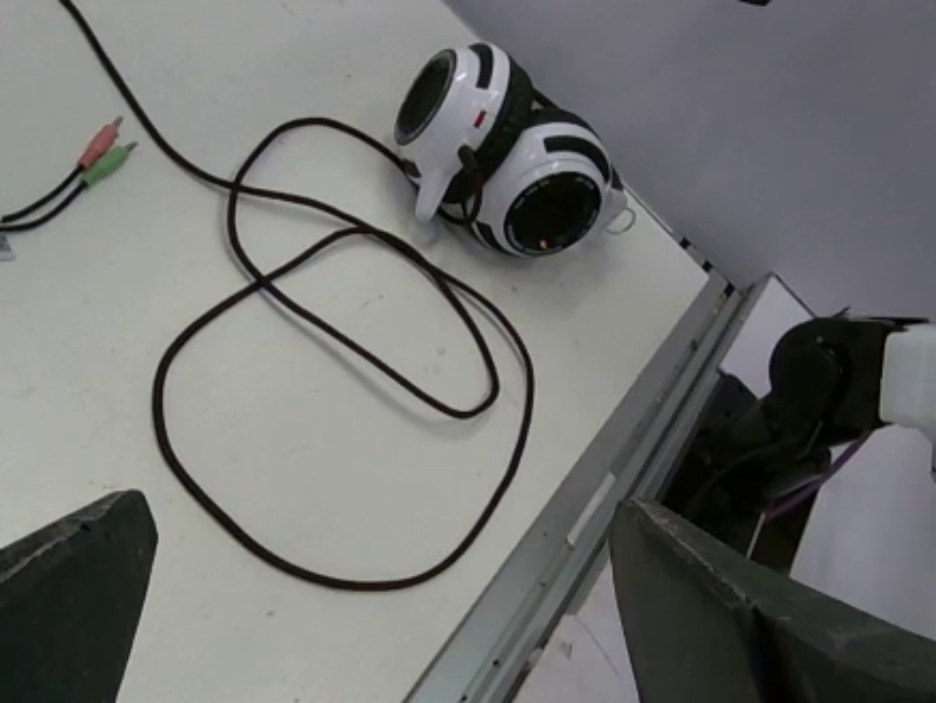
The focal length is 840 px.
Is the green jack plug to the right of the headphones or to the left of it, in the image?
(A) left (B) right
(A) left
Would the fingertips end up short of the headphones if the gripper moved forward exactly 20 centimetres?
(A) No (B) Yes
(B) Yes
